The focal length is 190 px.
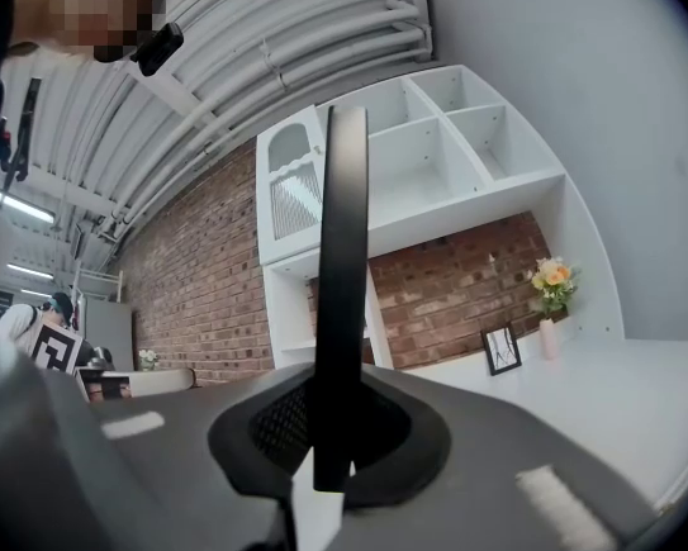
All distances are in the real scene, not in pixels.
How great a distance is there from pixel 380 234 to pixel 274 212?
34.2 cm

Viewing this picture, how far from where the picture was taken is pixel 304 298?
2.362 ft

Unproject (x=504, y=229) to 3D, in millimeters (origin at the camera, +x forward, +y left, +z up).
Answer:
(637, -650, 177)

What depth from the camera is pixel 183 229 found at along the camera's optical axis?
1.25m

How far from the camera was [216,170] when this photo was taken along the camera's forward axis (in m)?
1.27

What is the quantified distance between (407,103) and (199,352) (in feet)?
5.63

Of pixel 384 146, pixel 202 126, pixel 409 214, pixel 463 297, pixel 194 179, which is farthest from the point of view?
pixel 194 179

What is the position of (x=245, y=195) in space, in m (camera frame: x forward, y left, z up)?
(1.074, 0.627, 0.507)

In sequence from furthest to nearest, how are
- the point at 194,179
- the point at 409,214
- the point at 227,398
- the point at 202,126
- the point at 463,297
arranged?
the point at 194,179, the point at 202,126, the point at 463,297, the point at 409,214, the point at 227,398

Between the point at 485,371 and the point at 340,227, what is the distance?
0.71 m

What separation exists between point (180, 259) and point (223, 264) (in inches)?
21.91

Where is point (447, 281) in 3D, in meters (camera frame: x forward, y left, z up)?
(0.676, -0.390, -0.026)

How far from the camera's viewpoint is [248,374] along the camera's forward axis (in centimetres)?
84.6

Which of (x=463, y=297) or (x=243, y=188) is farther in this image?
(x=243, y=188)

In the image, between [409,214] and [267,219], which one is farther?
[267,219]

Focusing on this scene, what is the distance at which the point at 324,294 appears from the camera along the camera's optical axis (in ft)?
0.26

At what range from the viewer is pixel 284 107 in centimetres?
106.2

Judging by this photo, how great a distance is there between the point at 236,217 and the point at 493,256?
4.414 feet

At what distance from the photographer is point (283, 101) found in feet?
3.29

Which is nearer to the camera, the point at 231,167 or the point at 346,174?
the point at 346,174

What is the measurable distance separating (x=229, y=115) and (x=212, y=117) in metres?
0.26

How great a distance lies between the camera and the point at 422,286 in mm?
700

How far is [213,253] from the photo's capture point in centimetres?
106.4
